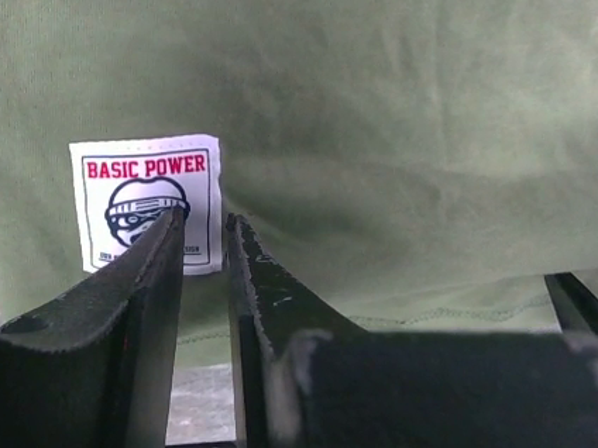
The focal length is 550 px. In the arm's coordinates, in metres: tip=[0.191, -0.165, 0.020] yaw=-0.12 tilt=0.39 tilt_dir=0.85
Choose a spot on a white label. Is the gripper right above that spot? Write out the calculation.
White label: pixel (130, 182)
Spot straight below the gripper: (201, 212)
Error right in the image ≈ -0.018 m
Error up in the image ≈ 0.013 m
Image right, in the arm's axes = (cos(yaw), sin(yaw)) = (cos(-0.12), sin(-0.12)) = (0.993, -0.120)
Image up, in the arm's axes = (-sin(yaw), cos(yaw)) = (0.120, 0.993)
Move = error right * image right + error up * image up = -0.018 * (0.993, -0.120) + 0.013 * (0.120, 0.993) = (-0.016, 0.015) m
Goal = tip + move = (0.191, -0.165) + (-0.016, 0.015) = (0.175, -0.150) m
Length of the move = sqrt((-0.016)^2 + 0.015^2) = 0.022 m
Lined up (within 0.02 m)? 0.022 >= 0.02, so no
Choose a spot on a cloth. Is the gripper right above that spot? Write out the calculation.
Cloth: pixel (415, 17)
Spot straight below the gripper: (201, 212)
Error right in the image ≈ 0.059 m
Error up in the image ≈ 0.049 m
Image right, in the arm's axes = (cos(yaw), sin(yaw)) = (cos(-0.12), sin(-0.12)) = (0.993, -0.120)
Image up, in the arm's axes = (-sin(yaw), cos(yaw)) = (0.120, 0.993)
Move = error right * image right + error up * image up = 0.059 * (0.993, -0.120) + 0.049 * (0.120, 0.993) = (0.064, 0.042) m
Goal = tip + move = (0.191, -0.165) + (0.064, 0.042) = (0.255, -0.123) m
Length of the move = sqrt(0.064^2 + 0.042^2) = 0.077 m
Lined up (within 0.02 m)? 0.077 >= 0.02, so no
